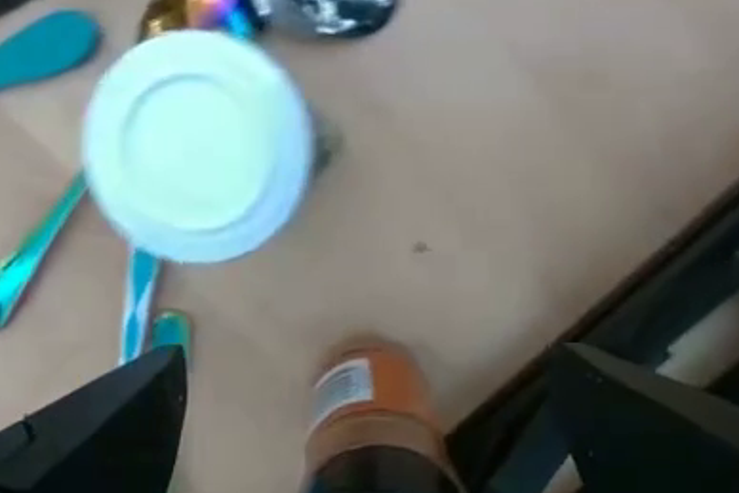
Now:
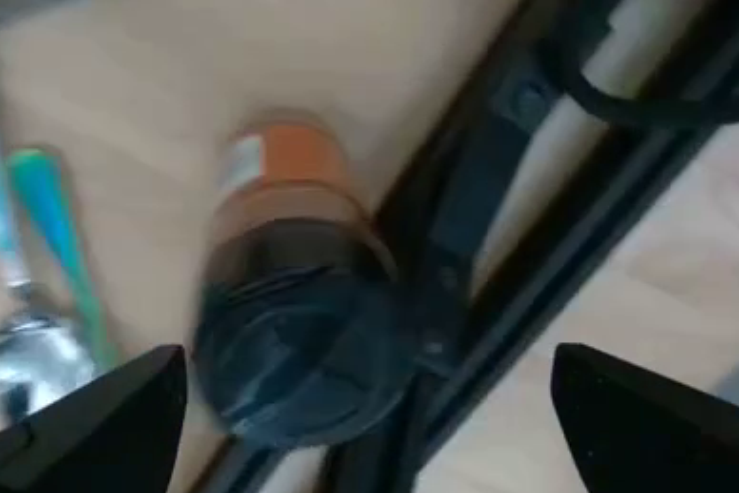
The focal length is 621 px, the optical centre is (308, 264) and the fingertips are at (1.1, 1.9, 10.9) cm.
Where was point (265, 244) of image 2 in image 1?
[375, 467]
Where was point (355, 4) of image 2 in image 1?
[465, 276]
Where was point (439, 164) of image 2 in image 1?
[512, 421]
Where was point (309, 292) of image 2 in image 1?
out of view
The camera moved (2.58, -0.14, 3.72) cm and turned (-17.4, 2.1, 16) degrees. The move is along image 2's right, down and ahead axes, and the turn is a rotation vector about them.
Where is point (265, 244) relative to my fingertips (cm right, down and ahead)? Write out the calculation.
In image 1: (375, 467)
Lens distortion: small
Corrected for the turn = (375, 467) rotated by (17.4, -2.1, -16) degrees = (375, 252)
Shift in x = 375 − 265 = 110 px
Pixels from centre = 375 − 308 = 67 px
Depth = (focal length × move right − pixels from centre × move ahead) / shift = (621 × 2.58 − 67 × 3.72) / 110 = (1602.18 − 249.24) / 110 = 1352.94 / 110 = 12.3 cm
Right of the camera = (x − centre x) × depth / focal length = (265 − 308) × 12.3 / 621 = -0.9 cm
Down from the camera = (y − centre y) × depth / focal length = (244 − 264) × 12.3 / 621 = -0.4 cm
From the fingertips = (right, down, depth) − fingertips = (-0.9, -0.4, 12.3) − (1.1, 1.9, 10.9) = (-2.0, -2.3, 1.4) cm
Between the fingers? no
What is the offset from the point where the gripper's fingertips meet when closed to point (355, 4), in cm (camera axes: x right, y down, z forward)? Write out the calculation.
In image 1: (465, 276)
Lens distortion: small
Corrected for the turn = (465, 276) rotated by (17.4, -2.1, -16) degrees = (419, 42)
Shift in x = 419 − 355 = 64 px
Pixels from centre = 419 − 308 = 111 px
Depth = (focal length × move right − pixels from centre × move ahead) / shift = (621 × 2.58 − 111 × 3.72) / 64 = (1602.18 − 412.92) / 64 = 1189.26 / 64 = 18.6 cm
Right of the camera = (x − centre x) × depth / focal length = (355 − 308) × 18.6 / 621 = 1.4 cm
Down from the camera = (y − centre y) × depth / focal length = (4 − 264) × 18.6 / 621 = -7.8 cm
From the fingertips = (right, down, depth) − fingertips = (1.4, -7.8, 18.6) − (1.1, 1.9, 10.9) = (0.3, -9.7, 7.7) cm
Between the fingers? no
